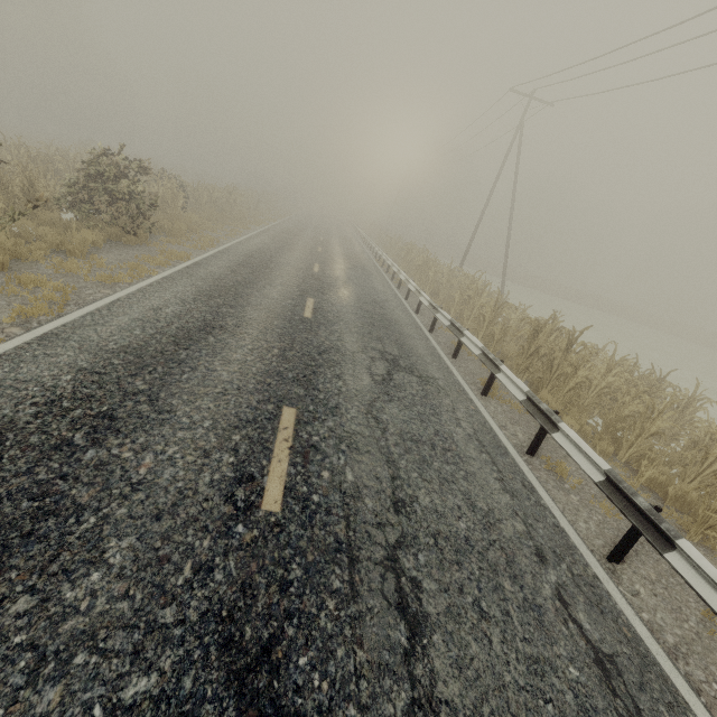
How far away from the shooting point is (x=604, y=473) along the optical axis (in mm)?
4398

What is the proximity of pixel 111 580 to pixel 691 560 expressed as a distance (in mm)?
4832

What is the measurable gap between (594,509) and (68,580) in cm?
615

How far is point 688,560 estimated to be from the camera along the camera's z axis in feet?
11.2

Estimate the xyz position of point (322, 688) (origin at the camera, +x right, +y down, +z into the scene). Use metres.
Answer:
(-0.22, 2.02, 2.20)

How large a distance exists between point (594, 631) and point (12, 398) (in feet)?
19.8

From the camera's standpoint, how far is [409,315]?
40.2 feet

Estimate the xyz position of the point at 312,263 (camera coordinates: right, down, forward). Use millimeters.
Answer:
(-1973, -4017, 15211)

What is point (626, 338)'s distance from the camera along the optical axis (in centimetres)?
3028

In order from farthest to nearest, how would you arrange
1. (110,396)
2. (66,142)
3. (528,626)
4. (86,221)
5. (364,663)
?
(66,142), (86,221), (110,396), (528,626), (364,663)

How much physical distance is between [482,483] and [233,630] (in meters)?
3.37

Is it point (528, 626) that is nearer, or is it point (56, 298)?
point (528, 626)

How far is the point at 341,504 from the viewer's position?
3.58 metres

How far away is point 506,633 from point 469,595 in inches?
14.0

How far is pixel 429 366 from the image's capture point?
8125mm

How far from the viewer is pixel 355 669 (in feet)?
7.68

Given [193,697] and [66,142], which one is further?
[66,142]

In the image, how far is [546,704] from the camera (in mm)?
2512

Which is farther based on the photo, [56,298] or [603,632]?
[56,298]

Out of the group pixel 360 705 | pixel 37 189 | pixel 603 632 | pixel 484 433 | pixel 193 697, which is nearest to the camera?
pixel 193 697
